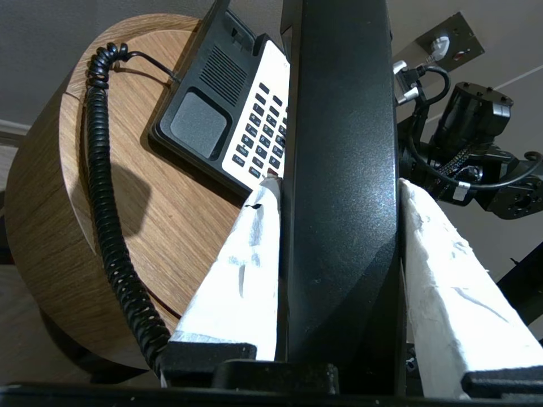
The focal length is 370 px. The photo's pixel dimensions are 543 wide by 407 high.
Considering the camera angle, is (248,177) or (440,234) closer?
(440,234)

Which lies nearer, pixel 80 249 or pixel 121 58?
pixel 80 249

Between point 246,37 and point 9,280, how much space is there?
2.165 ft

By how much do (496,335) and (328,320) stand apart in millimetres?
39

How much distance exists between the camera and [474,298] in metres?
0.065

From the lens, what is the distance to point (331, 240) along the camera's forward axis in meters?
0.094

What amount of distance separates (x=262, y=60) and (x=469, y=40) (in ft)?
1.745

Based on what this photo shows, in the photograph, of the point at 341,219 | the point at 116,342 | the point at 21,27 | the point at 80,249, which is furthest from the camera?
the point at 21,27

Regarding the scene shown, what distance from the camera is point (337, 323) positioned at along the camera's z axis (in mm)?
88

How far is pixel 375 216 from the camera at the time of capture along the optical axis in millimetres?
96

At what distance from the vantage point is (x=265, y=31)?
624mm

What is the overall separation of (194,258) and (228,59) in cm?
21.2

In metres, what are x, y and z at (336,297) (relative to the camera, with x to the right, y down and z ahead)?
(0.016, 0.023, 0.090)

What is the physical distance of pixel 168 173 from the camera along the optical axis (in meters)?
0.356

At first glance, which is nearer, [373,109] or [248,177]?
[373,109]

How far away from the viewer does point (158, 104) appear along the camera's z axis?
0.375 m

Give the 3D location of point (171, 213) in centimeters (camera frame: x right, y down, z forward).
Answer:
(-8.9, 0.9, 34.2)

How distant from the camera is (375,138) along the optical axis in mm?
103

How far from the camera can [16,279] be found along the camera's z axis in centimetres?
75.2

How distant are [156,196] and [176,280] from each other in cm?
7.7

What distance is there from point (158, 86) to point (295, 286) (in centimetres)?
34.2

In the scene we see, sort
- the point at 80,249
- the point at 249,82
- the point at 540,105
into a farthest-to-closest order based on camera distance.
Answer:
the point at 540,105, the point at 249,82, the point at 80,249

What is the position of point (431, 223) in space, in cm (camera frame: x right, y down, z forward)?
(3.8, 0.5, 8.3)
